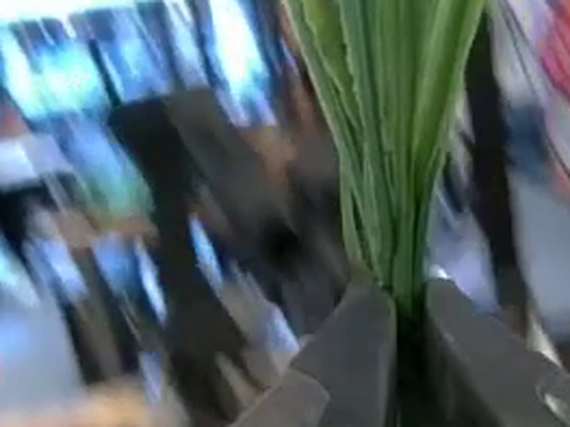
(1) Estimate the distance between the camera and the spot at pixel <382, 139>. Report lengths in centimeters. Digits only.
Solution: 10
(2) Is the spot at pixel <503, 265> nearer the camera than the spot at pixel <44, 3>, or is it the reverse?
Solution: spot at pixel <503, 265>
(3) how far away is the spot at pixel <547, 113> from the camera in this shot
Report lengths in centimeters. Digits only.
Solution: 362
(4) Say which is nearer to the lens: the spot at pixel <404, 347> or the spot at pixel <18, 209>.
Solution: spot at pixel <404, 347>
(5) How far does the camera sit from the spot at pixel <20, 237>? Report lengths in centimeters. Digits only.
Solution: 410
